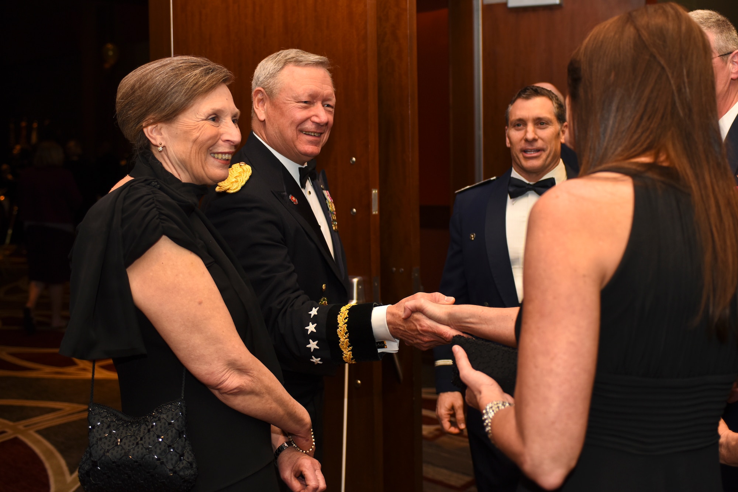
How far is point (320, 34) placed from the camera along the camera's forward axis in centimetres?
269

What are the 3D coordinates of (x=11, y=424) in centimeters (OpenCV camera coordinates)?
(-243, 121, 445)

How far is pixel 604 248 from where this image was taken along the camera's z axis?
3.34ft

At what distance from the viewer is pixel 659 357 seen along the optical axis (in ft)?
3.52

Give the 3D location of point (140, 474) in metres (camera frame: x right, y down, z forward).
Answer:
(-0.47, 0.47, 1.35)

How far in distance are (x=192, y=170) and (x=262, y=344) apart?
0.47 metres

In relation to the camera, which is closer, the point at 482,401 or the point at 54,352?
the point at 482,401

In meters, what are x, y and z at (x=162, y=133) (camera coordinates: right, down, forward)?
(-0.51, -0.28, 1.60)

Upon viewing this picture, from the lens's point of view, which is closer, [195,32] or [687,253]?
[687,253]

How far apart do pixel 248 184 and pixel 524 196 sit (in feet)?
3.67

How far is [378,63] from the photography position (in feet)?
9.56

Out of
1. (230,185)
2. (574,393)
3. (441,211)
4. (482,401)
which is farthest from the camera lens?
(441,211)

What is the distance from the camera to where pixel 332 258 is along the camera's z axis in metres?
2.18

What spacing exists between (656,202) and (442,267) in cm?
520

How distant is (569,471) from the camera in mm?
1050

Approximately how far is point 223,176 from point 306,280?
20.9 inches

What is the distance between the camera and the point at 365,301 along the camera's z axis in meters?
2.70

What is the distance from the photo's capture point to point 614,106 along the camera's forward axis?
1102mm

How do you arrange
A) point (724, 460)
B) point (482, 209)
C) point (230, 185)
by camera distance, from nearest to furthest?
point (724, 460) < point (230, 185) < point (482, 209)

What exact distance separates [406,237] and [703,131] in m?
1.89

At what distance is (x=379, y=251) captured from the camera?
107 inches

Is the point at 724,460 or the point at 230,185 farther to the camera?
the point at 230,185

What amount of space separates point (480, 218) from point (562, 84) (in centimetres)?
162
